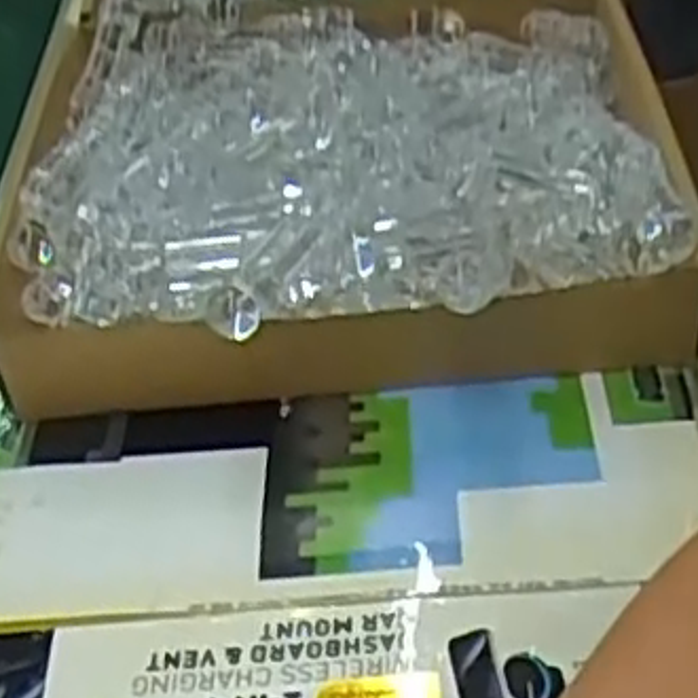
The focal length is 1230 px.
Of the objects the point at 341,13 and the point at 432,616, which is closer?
the point at 432,616

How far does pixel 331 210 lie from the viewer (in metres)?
0.514

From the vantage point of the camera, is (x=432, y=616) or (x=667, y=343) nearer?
(x=432, y=616)

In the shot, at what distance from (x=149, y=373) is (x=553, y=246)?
6.98 inches

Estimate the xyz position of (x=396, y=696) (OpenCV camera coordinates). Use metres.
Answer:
(0.016, 0.120, 0.421)

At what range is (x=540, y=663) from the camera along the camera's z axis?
1.398 ft

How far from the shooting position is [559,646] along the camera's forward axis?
429 mm

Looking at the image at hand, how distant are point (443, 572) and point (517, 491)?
47 mm

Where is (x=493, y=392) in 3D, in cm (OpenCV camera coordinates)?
(6.2, 1.9, 52.7)

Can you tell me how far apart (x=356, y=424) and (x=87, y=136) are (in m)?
0.189

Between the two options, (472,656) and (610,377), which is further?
(610,377)

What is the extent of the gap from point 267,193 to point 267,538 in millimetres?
156

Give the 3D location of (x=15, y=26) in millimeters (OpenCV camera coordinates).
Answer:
(-255, -246, 956)

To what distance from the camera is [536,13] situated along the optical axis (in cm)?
69.7

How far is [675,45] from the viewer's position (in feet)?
3.232

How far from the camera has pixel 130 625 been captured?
0.454m

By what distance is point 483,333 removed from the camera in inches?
20.03

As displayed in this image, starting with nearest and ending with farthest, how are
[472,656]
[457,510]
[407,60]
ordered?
1. [472,656]
2. [457,510]
3. [407,60]

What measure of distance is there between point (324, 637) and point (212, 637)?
0.041 m

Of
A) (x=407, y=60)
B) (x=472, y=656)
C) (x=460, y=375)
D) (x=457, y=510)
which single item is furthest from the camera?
(x=407, y=60)

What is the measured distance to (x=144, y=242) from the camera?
0.533 m

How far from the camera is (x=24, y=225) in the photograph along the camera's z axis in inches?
21.64

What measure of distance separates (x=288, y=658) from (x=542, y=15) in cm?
41.4
